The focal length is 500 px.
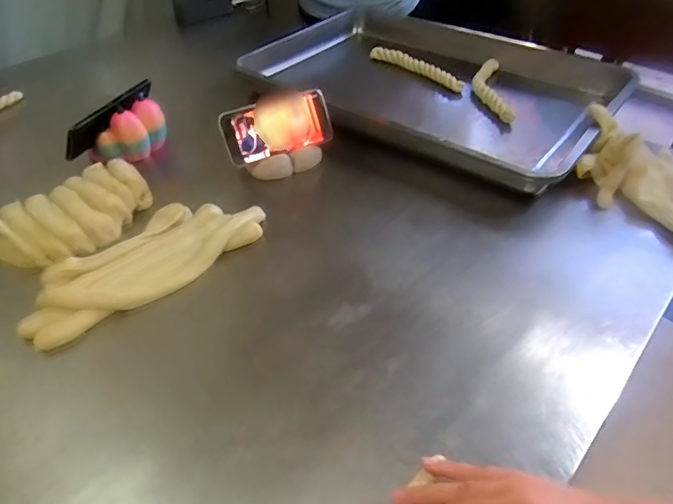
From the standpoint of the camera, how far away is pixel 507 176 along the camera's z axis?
641mm

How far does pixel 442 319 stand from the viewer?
54.2 cm

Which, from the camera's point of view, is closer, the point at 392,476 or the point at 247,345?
the point at 392,476

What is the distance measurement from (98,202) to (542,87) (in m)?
0.759

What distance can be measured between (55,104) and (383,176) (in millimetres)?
1069

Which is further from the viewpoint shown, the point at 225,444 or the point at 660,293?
the point at 660,293

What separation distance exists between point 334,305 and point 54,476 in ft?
0.939

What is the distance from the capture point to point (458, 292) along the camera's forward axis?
0.572 meters

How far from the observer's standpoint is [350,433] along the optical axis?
0.416 meters

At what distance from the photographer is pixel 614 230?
2.060 ft

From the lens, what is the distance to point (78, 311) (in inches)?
19.93

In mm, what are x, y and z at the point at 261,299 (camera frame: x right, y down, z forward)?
(-82, 52, 546)

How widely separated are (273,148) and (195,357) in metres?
0.342

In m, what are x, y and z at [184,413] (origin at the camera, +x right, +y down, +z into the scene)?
(-0.134, 0.143, 0.442)

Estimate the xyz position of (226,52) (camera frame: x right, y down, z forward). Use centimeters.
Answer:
(-27.5, -49.8, 124.8)

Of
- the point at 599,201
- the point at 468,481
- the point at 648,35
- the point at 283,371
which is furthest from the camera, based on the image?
the point at 648,35

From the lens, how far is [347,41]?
42.23 inches

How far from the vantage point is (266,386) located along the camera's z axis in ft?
1.513

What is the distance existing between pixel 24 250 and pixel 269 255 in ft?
0.912

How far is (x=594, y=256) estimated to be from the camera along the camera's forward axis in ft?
1.982

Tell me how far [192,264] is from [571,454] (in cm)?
41.2

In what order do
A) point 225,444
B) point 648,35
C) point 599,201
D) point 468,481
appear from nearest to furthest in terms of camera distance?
point 468,481
point 225,444
point 599,201
point 648,35

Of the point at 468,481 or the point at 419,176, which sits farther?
the point at 419,176
